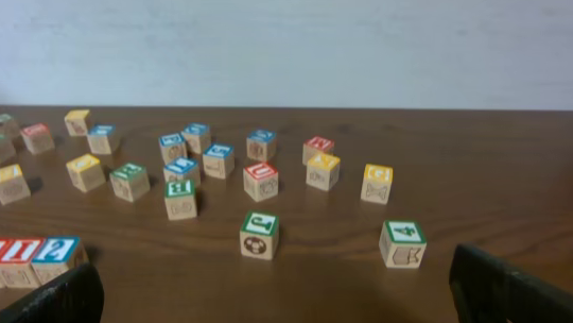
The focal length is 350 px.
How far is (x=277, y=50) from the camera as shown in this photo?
57.6 cm

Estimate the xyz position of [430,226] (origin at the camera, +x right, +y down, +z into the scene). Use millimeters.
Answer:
(148, 68, 366)

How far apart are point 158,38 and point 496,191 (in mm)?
539

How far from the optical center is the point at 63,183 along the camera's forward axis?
0.409 m

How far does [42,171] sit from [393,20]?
22.00 inches

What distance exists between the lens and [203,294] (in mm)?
285

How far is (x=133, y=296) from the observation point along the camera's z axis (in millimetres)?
279

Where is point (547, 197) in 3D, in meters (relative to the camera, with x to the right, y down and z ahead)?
(0.302, 0.041, 0.418)

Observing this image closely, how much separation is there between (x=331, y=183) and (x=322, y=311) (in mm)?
170

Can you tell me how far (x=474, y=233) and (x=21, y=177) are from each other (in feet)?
1.627

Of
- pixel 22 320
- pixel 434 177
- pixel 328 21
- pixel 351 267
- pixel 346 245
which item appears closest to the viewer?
pixel 22 320

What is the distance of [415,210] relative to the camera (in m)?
0.387

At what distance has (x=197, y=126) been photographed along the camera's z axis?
0.479 meters

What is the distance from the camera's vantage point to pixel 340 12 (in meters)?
0.548

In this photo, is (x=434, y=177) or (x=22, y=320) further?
(x=434, y=177)

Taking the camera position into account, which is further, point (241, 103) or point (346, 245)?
point (241, 103)

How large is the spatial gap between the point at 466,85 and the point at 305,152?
355mm

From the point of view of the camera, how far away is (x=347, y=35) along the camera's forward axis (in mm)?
566

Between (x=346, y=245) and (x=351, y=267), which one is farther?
(x=346, y=245)

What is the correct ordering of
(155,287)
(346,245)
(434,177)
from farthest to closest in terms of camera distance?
(434,177) → (346,245) → (155,287)

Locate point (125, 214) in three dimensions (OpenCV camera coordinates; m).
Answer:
(-0.176, 0.057, 0.365)

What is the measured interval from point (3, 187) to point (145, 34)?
1.047 feet

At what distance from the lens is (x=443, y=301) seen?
28.9 centimetres
